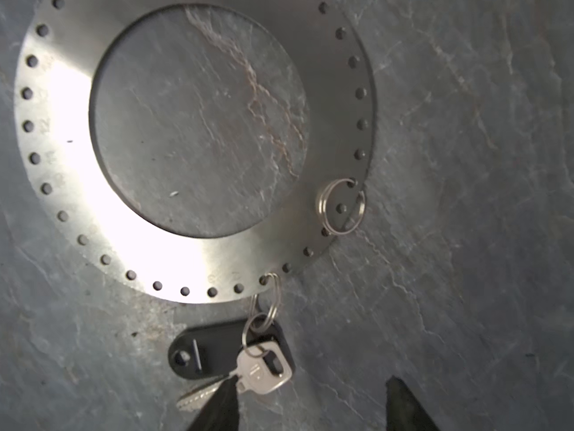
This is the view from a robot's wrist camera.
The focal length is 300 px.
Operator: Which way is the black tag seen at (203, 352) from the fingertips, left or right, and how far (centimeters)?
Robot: Left 4.8 cm.
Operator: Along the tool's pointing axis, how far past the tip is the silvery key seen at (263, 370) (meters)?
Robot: 0.032 m.
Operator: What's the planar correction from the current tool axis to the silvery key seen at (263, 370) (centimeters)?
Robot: Left 2.2 cm / down 2.7 cm.
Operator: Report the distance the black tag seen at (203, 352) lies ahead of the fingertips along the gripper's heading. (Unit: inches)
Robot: 1.3 in.
